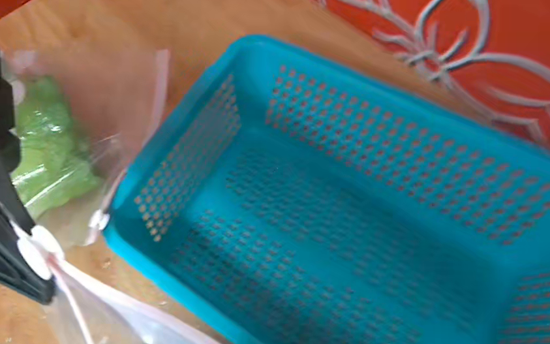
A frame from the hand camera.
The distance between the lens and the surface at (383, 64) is 62.6 centimeters.
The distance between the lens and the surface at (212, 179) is 50.4 centimeters.
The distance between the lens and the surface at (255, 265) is 46.7 centimeters.
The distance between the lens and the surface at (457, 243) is 51.0 centimeters.
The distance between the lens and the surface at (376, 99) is 46.0 centimeters.
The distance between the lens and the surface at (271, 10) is 65.4 centimeters.
